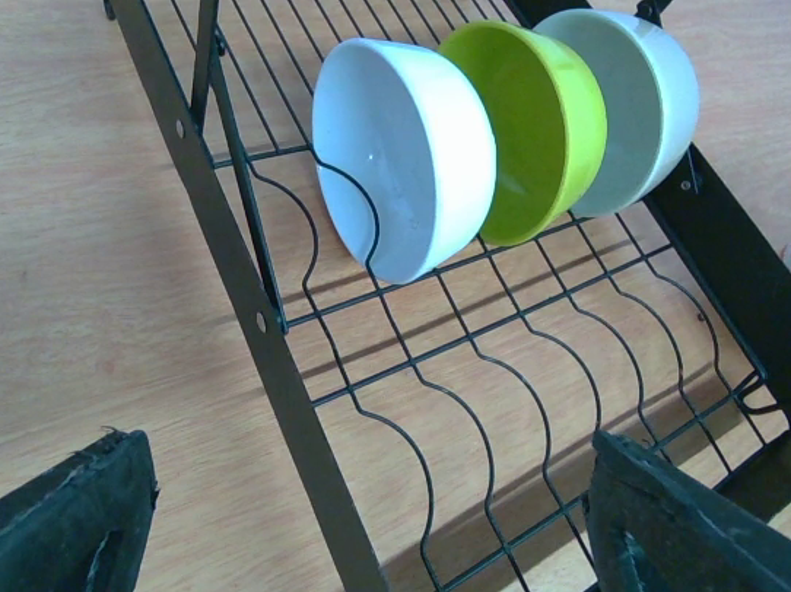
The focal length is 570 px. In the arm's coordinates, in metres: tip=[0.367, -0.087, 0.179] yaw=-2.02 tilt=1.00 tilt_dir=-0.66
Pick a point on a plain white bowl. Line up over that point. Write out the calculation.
Plain white bowl: pixel (645, 75)
Going straight down, the gripper lands at: (239, 536)
Error right in the image ~ 0.159 m
Error up in the image ~ 0.202 m
Image right, in the arm's axes = (cos(yaw), sin(yaw)) = (cos(-2.02), sin(-2.02)) = (-0.434, -0.901)
Image up, in the arm's axes = (-sin(yaw), cos(yaw)) = (0.901, -0.434)
Move = error right * image right + error up * image up = 0.159 * (-0.434, -0.901) + 0.202 * (0.901, -0.434) = (0.113, -0.231) m
Target = tip + move = (0.367, -0.087) + (0.113, -0.231) = (0.480, -0.318) m
Distance to move = sqrt(0.113**2 + (-0.231)**2) = 0.257 m
Lined up before moving (within 0.02 m)? 0.257 >= 0.02, so no
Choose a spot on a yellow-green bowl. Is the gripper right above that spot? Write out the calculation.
Yellow-green bowl: pixel (515, 89)
Going straight down, the gripper lands at: (239, 536)
Error right in the image ~ 0.112 m
Error up in the image ~ 0.216 m
Image right, in the arm's axes = (cos(yaw), sin(yaw)) = (cos(-2.02), sin(-2.02)) = (-0.434, -0.901)
Image up, in the arm's axes = (-sin(yaw), cos(yaw)) = (0.901, -0.434)
Move = error right * image right + error up * image up = 0.112 * (-0.434, -0.901) + 0.216 * (0.901, -0.434) = (0.146, -0.195) m
Target = tip + move = (0.367, -0.087) + (0.146, -0.195) = (0.513, -0.282) m
Distance to move = sqrt(0.146**2 + (-0.195)**2) = 0.244 m
Lined up (within 0.02 m)? 0.244 >= 0.02, so no
